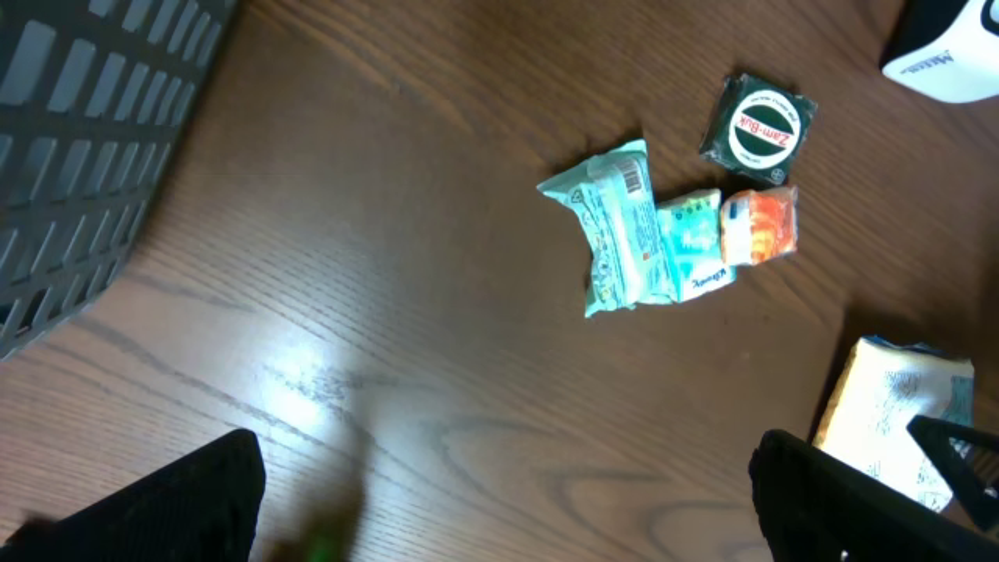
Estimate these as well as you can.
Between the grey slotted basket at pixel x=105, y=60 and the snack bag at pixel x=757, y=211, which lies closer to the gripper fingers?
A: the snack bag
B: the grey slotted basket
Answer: B
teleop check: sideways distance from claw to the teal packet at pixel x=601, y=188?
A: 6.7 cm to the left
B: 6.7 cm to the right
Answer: B
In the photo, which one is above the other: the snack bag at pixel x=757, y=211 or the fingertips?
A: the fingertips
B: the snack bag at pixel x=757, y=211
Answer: B
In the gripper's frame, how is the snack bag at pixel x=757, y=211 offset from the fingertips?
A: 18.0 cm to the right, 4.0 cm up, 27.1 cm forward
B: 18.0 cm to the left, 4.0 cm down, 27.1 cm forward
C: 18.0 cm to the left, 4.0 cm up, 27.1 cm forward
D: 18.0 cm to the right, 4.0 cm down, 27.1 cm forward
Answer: D
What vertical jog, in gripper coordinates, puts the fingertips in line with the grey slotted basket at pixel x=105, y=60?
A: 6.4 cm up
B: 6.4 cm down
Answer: A
